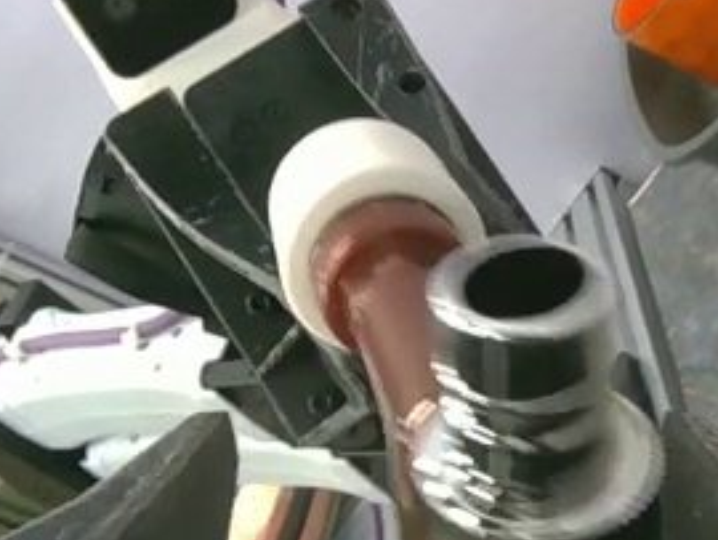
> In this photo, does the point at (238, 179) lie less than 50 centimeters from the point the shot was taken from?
yes
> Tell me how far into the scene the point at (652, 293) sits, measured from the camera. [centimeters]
Its depth is about 60.3 centimeters.
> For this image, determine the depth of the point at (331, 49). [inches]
It's 10.7 inches away.
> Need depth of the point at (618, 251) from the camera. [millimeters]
657 millimeters, roughly.
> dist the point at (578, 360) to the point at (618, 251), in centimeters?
They're about 58.9 centimeters apart.
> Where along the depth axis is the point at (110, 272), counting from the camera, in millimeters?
Close to 376 millimeters.
